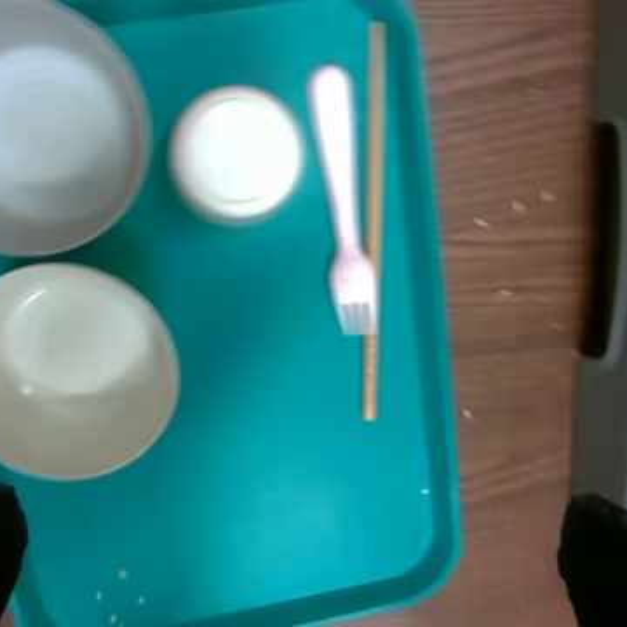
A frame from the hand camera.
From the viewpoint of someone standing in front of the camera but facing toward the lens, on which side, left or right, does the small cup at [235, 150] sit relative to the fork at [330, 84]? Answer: right
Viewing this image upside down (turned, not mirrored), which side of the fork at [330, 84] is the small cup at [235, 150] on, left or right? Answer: right
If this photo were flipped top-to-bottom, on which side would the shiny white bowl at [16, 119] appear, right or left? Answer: left
